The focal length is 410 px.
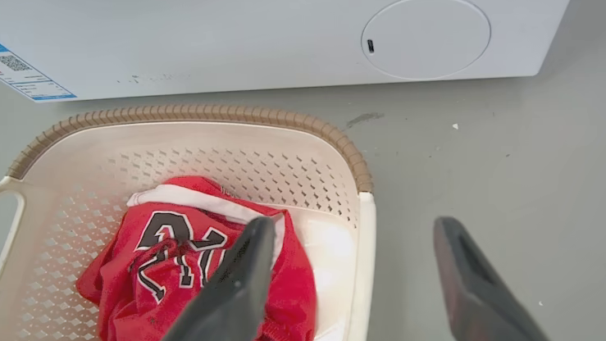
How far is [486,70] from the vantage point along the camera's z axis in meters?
0.398

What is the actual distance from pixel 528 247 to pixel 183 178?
344 mm

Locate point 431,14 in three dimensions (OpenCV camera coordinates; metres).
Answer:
(0.109, -0.132, 0.343)

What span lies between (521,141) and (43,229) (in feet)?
1.513

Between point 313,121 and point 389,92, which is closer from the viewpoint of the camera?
point 313,121

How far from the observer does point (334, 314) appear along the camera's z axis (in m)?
0.378

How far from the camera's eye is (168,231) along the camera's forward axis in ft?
1.189

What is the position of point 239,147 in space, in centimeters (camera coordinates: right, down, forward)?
(-5.4, -1.9, 35.6)

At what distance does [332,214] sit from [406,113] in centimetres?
14.8

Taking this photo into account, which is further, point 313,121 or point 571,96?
point 571,96

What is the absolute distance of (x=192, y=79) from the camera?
0.486 m

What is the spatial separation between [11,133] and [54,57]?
0.725 ft

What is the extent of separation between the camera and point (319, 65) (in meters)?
0.432

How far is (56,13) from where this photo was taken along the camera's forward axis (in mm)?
405

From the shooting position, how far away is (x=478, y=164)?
40.3 cm

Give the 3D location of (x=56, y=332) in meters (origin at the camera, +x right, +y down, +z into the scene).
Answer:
(-0.220, 0.145, 0.367)

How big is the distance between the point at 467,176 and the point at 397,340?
0.586 ft

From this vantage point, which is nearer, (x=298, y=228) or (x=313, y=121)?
(x=313, y=121)

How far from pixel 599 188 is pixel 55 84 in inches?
24.50

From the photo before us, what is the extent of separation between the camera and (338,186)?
1.140 ft

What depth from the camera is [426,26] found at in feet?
1.173
